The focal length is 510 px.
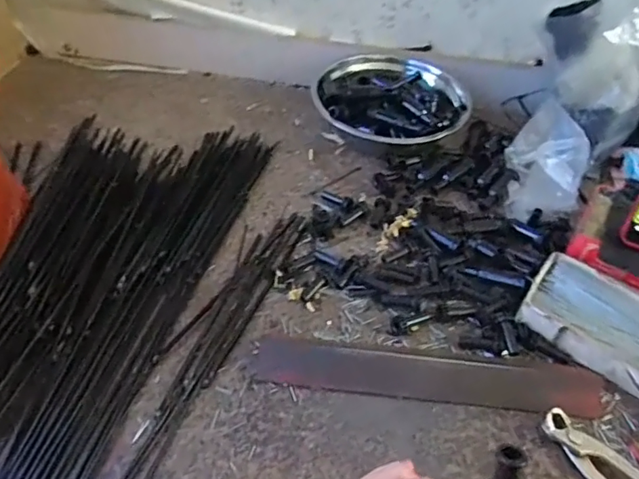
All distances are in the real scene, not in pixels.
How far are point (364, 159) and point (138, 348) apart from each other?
36.3 centimetres

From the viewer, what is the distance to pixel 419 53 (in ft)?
2.522

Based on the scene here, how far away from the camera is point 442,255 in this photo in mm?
529

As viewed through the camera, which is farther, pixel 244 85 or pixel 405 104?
pixel 244 85

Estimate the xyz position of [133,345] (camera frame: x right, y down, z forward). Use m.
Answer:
(-0.161, 0.092, 0.438)

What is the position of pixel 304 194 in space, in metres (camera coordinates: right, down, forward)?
(-0.018, -0.053, 0.605)

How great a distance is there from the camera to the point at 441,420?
41.8 cm

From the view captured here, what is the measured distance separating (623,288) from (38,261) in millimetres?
548

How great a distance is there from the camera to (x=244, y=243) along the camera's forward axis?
0.540m

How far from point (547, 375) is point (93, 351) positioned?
392 millimetres

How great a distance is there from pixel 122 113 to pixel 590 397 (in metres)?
0.634

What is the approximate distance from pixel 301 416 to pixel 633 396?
0.288 meters

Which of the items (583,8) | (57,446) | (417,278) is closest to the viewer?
(57,446)

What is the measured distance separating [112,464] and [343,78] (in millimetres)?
516

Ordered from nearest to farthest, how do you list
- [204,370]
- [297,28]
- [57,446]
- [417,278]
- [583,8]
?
[57,446] → [204,370] → [417,278] → [583,8] → [297,28]

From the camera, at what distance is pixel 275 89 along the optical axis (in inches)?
30.61

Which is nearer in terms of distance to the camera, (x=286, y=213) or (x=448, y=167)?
(x=286, y=213)

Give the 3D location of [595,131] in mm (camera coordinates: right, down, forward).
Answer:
(351, -137, 655)

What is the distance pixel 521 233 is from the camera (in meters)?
0.560

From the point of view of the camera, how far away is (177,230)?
1.715 feet

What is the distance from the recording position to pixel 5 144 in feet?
2.019

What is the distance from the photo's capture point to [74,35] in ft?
2.617

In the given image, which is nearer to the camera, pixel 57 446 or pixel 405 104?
pixel 57 446
